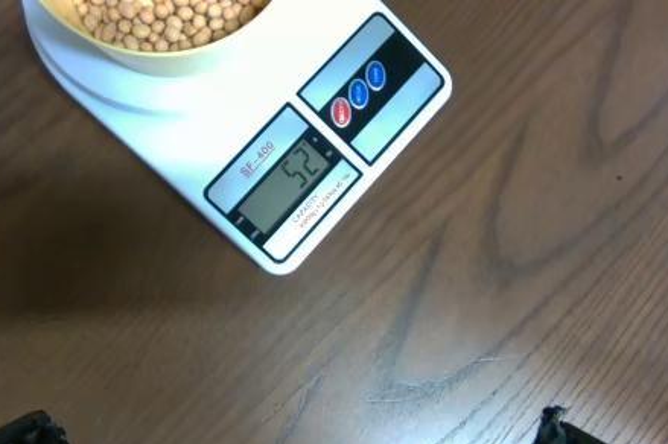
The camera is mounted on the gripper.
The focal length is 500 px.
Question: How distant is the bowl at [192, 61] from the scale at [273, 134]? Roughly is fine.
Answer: The distance separating the scale at [273, 134] and the bowl at [192, 61] is roughly 6 centimeters.

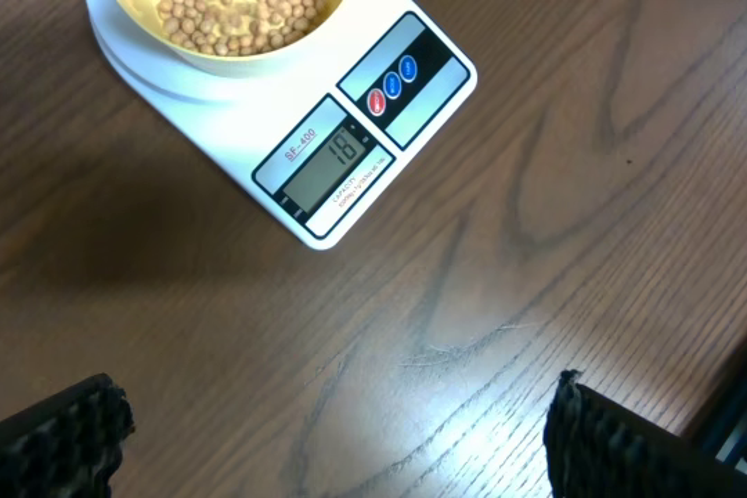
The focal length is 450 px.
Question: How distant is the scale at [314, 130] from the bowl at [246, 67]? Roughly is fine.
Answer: The distance separating the bowl at [246, 67] and the scale at [314, 130] is roughly 5 centimeters.

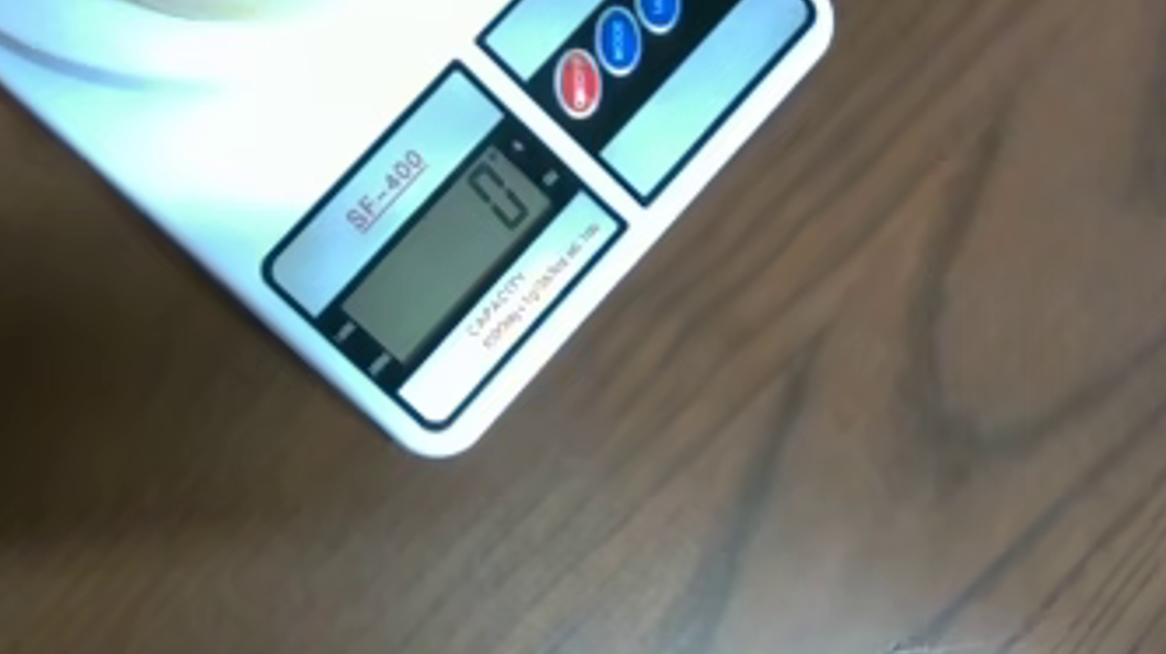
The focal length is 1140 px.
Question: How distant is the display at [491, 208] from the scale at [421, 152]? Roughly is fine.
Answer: The distance separating the scale at [421, 152] and the display at [491, 208] is roughly 2 centimeters.

